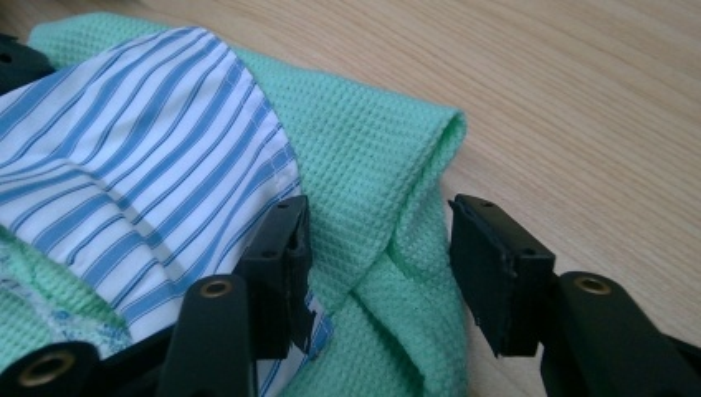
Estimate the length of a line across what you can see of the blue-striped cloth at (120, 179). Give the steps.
True size ≈ 7.7 cm
Opposite edges: (40, 250), (246, 68)
Size in the image = sqrt((246 - 40)^2 + (250 - 68)^2) = 275 px
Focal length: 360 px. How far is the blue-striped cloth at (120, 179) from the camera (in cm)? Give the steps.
Distance from the camera = focal length * true size / size in the image = 360 * 7.7 / 275 = 10.1 cm
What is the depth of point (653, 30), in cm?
15.0
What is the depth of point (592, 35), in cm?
15.0
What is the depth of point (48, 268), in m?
0.09
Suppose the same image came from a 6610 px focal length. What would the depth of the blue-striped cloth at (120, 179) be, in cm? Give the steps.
Distance from the camera = focal length * true size / size in the image = 6610 * 7.7 / 275 = 185.1 cm
